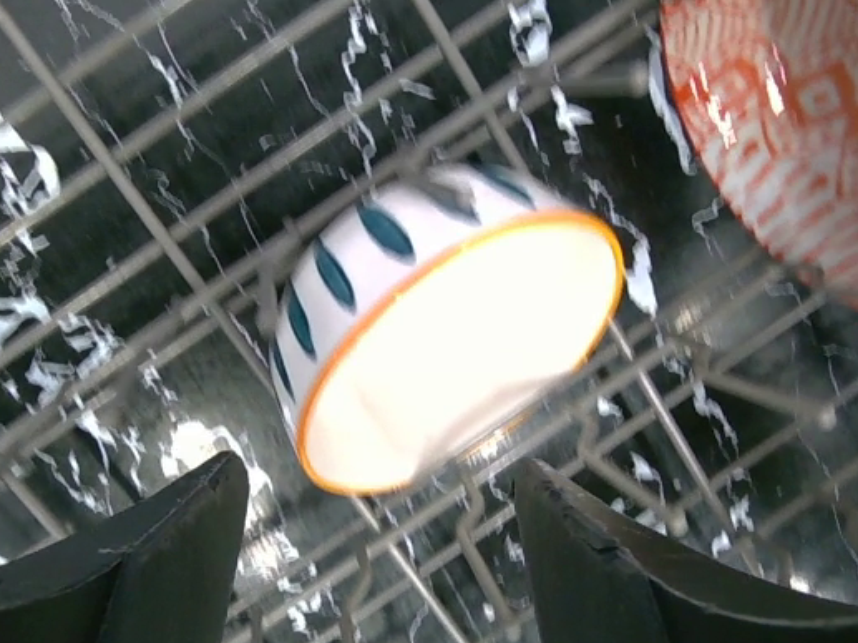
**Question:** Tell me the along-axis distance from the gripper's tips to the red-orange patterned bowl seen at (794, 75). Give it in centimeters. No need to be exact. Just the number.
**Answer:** 13

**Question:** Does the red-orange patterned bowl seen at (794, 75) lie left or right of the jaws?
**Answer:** right

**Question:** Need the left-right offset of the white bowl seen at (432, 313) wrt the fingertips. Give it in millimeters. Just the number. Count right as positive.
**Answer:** 14

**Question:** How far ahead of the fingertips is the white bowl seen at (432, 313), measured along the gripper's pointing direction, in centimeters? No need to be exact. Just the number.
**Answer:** 6

